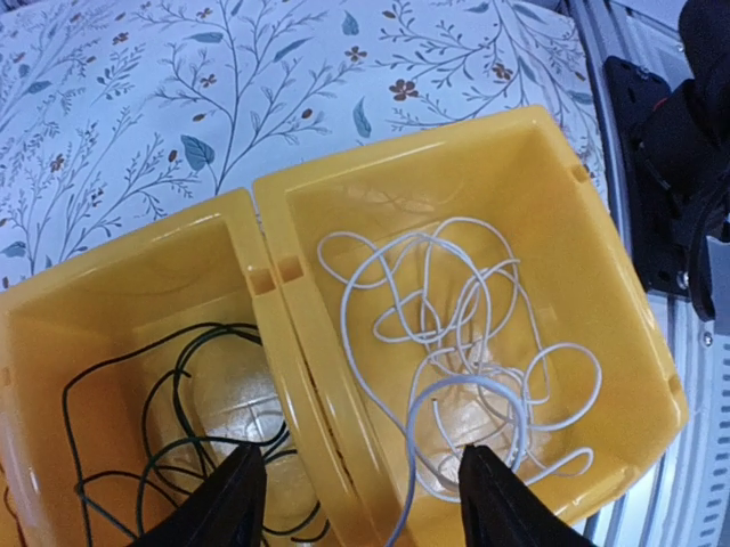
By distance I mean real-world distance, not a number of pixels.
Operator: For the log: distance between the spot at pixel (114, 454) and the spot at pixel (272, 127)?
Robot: approx. 199 millimetres
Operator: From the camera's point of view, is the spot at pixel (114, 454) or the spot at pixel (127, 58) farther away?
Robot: the spot at pixel (127, 58)
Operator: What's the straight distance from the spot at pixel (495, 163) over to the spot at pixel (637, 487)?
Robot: approx. 202 millimetres
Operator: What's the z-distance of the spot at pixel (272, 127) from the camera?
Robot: approx. 221 millimetres
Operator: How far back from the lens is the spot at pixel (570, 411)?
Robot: approx. 170 millimetres
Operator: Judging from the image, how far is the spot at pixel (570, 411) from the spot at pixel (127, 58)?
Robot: approx. 389 millimetres
